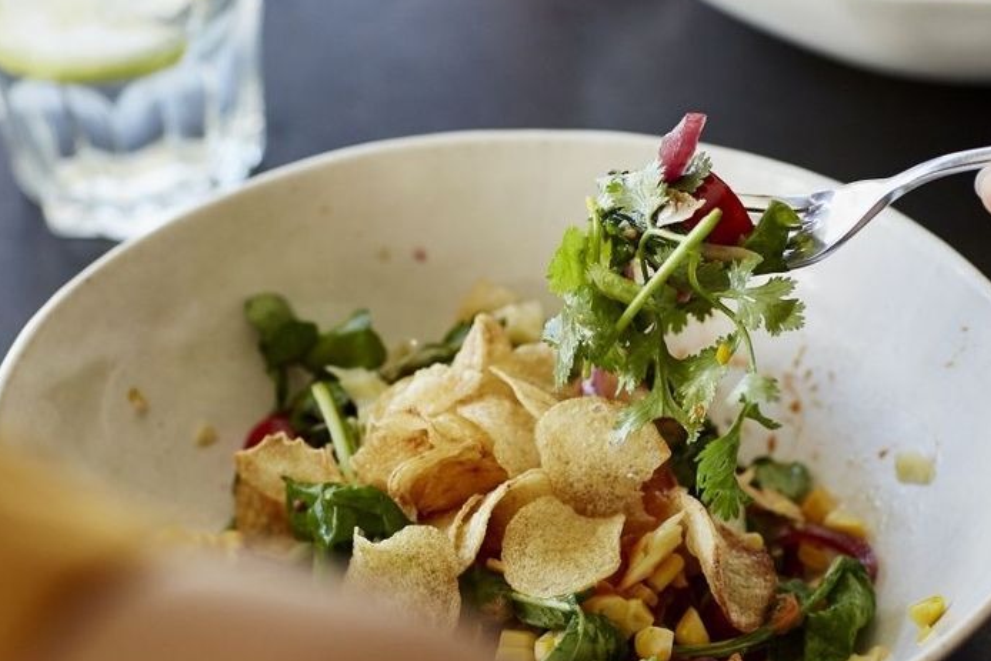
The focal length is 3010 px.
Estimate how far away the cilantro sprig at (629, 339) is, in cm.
65.2
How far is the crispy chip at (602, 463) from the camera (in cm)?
65.0
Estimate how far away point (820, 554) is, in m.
0.67
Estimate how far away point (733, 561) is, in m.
0.64
